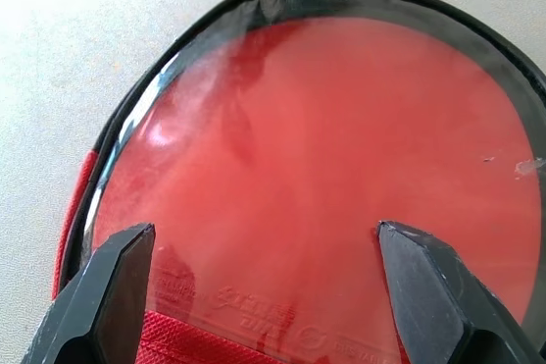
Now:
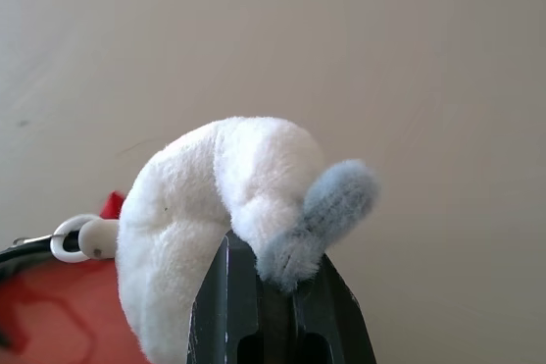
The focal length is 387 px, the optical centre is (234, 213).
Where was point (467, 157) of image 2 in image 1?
out of view
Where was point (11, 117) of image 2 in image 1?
out of view
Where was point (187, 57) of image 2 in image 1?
out of view
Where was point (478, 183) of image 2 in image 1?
out of view
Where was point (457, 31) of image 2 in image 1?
out of view
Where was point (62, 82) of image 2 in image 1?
out of view
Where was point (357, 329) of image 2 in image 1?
on the gripper
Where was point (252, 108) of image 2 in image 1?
out of view
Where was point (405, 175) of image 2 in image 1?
out of view
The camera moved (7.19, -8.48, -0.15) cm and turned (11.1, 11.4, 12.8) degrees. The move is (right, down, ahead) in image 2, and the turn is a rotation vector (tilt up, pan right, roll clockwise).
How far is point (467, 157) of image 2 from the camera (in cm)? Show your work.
In image 1: out of view, so can't triangulate
Depth ≈ 18.6 cm
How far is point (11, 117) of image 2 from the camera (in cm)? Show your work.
In image 1: out of view, so can't triangulate
Depth ≈ 27.1 cm
